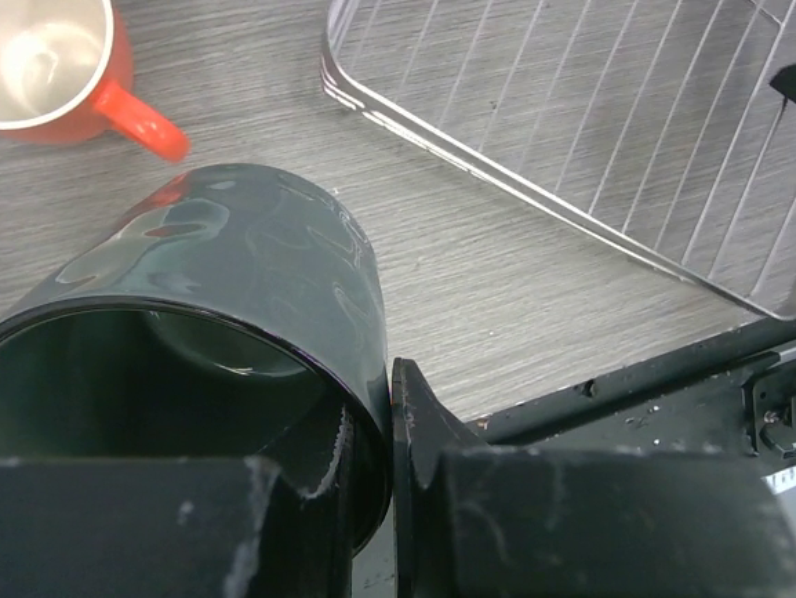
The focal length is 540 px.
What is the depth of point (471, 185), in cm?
35.5
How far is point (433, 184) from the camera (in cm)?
34.8
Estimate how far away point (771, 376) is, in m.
0.443
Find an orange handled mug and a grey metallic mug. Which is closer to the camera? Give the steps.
Orange handled mug: pixel (39, 46), depth: about 27.5 cm
Grey metallic mug: pixel (222, 316), depth: about 9.5 cm
Depths: 9.5 < 27.5
Closer: grey metallic mug
